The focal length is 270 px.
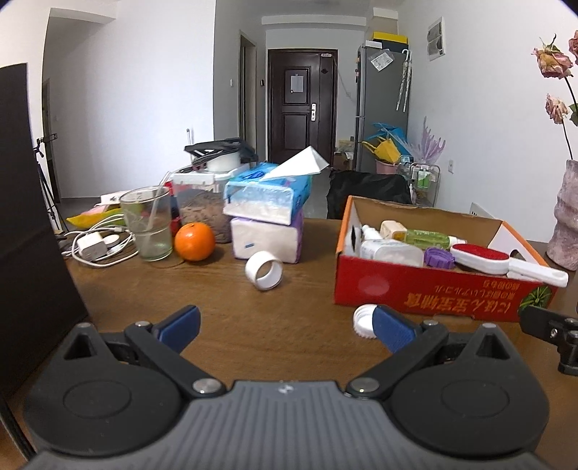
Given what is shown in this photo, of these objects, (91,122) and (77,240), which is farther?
(91,122)

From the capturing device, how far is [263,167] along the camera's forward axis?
0.435 metres

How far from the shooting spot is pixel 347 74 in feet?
12.470

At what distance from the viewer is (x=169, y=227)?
416mm

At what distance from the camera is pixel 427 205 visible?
6.244 ft

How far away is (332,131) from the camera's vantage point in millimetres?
4292

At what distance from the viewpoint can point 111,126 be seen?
2.483 metres

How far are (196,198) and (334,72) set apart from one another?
14.587 feet

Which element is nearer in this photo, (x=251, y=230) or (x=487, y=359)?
(x=487, y=359)

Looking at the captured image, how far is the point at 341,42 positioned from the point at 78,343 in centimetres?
489.7

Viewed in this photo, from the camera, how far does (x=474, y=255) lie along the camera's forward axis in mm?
342

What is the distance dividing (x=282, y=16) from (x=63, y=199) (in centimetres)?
454.7

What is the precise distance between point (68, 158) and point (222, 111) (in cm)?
243.0

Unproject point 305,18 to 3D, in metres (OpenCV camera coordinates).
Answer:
(0.292, -3.540, 3.238)

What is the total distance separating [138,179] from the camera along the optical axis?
107.84 inches

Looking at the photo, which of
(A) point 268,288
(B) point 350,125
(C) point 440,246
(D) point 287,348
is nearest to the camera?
(D) point 287,348

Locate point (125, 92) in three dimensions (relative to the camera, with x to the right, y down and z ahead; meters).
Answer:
(-1.814, -1.662, 2.285)

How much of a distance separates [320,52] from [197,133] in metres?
2.800

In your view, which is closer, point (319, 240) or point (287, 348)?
point (287, 348)

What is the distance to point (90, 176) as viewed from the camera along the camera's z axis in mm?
2826

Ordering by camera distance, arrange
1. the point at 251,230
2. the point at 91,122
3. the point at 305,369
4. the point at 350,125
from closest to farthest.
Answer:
the point at 305,369, the point at 251,230, the point at 91,122, the point at 350,125

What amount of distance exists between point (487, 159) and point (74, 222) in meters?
1.734

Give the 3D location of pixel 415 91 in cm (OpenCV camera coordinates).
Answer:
(129.7, -150.3, 220.4)
